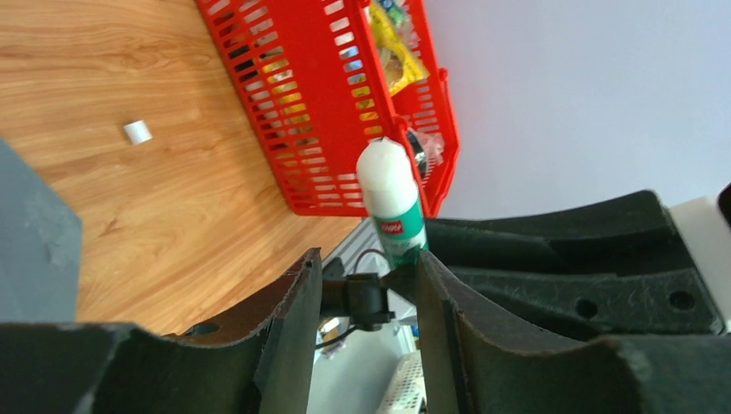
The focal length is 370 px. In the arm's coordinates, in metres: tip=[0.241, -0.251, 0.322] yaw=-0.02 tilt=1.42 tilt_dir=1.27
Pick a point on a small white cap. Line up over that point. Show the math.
Small white cap: at (138, 133)
Spot straight below the gripper: (368, 254)
Error right in the picture ≈ 0.051 m (measured parallel to the ground, though from here the point appears left of the landing spot)
Error up in the picture ≈ 0.171 m
Picture right, in the arm's axes = (cos(yaw), sin(yaw)) = (cos(-0.02), sin(-0.02)) = (1.000, -0.020)
Picture up, in the arm's axes = (-sin(yaw), cos(yaw)) = (0.020, 1.000)
Move = error right * picture right + error up * picture up = 0.051 * (1.000, -0.020) + 0.171 * (0.020, 1.000) = (0.054, 0.170) m
New position = tip + move = (0.241, -0.251) + (0.054, 0.170) = (0.295, -0.081) m
Length of the move = sqrt(0.054^2 + 0.170^2) = 0.178 m
Lined up already (within 0.02 m)? 0.178 >= 0.02, so no
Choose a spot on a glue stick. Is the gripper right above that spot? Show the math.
Glue stick: at (389, 187)
Spot straight below the gripper: (368, 254)
Error right in the picture ≈ -0.030 m (measured parallel to the ground, though from here the point appears right of the landing spot)
Error up in the picture ≈ 0.012 m
Picture right, in the arm's axes = (cos(yaw), sin(yaw)) = (cos(-0.02), sin(-0.02)) = (1.000, -0.020)
Picture up, in the arm's axes = (-sin(yaw), cos(yaw)) = (0.020, 1.000)
Move = error right * picture right + error up * picture up = -0.030 * (1.000, -0.020) + 0.012 * (0.020, 1.000) = (-0.030, 0.013) m
New position = tip + move = (0.241, -0.251) + (-0.030, 0.013) = (0.211, -0.238) m
Length of the move = sqrt((-0.030)^2 + 0.013^2) = 0.033 m
Lined up (within 0.02 m)? 0.033 >= 0.02, so no
